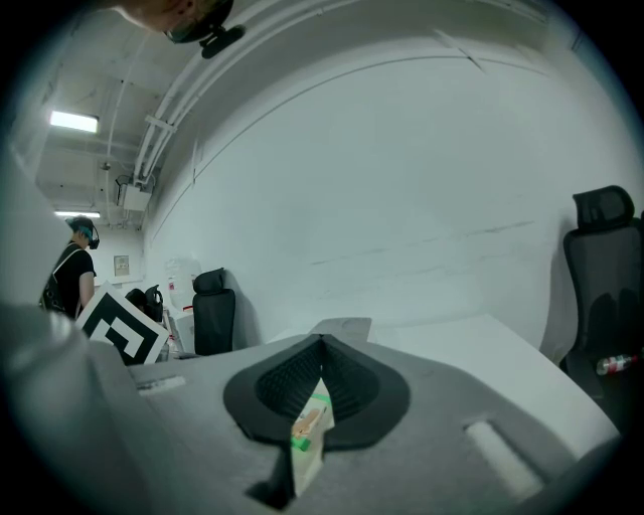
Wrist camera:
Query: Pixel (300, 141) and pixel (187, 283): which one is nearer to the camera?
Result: pixel (300, 141)
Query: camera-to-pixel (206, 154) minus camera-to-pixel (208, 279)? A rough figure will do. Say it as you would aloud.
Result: ten inches
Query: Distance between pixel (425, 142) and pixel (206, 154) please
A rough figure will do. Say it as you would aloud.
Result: seventy-three inches
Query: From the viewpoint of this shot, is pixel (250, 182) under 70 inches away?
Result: yes
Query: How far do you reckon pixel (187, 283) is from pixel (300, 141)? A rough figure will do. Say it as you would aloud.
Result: fifty-three inches
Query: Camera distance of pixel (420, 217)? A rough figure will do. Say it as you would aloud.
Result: twenty inches
